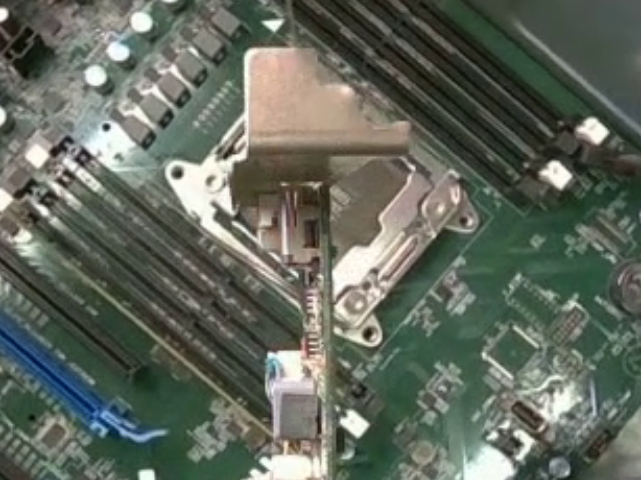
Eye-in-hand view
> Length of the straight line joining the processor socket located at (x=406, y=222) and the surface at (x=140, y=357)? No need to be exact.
4 in or so.
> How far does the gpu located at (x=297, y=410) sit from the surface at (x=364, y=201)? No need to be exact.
Estimated: 7 in.
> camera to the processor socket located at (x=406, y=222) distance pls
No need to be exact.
Depth: 12 in.
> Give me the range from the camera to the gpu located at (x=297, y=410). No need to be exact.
The camera is 6 in from the gpu located at (x=297, y=410).
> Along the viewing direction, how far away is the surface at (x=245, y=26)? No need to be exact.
The camera is 12 in from the surface at (x=245, y=26).
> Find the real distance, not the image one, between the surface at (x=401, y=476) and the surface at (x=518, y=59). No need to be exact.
The distance is about 6 in.
